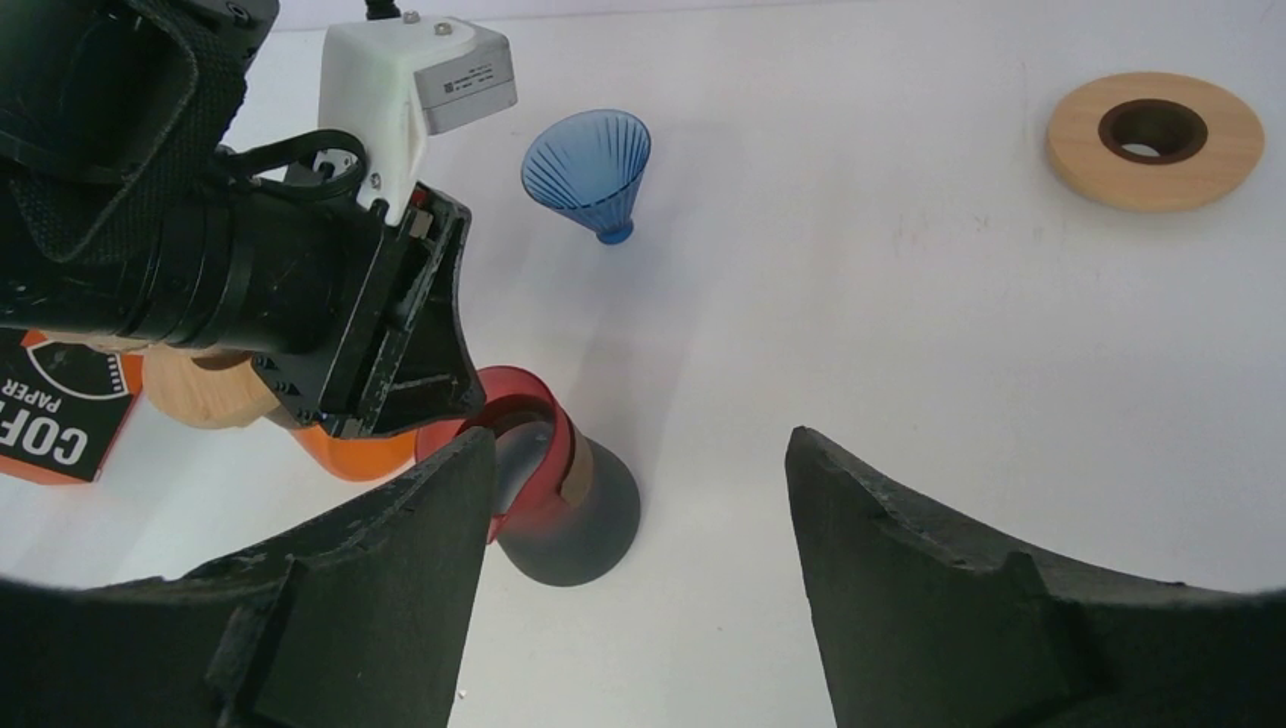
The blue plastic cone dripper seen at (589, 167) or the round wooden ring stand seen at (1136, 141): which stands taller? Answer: The blue plastic cone dripper.
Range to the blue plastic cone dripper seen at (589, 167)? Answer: Roughly 493 mm.
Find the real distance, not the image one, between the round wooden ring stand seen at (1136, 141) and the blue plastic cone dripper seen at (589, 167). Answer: Roughly 386 mm.
